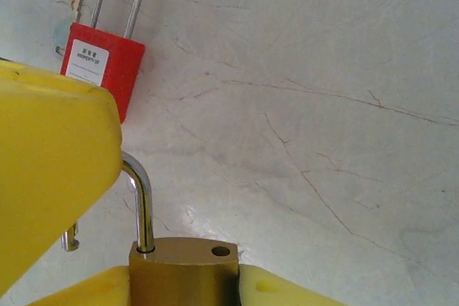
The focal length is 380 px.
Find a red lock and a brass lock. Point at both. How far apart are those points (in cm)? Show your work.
Red lock: pixel (100, 68), depth ≈ 19.1 cm
Brass lock: pixel (183, 293), depth ≈ 8.1 cm
Offset across the image ≈ 8.2 cm
Depth offset = 19.1 - 8.1 = 11.0 cm
Straight-line distance = √(offset across the image² + depth offset²) = √(8.2² + 11.0²) = 13.7 cm
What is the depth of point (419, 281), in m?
0.14
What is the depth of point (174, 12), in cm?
19.0
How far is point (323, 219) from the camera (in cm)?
15.5
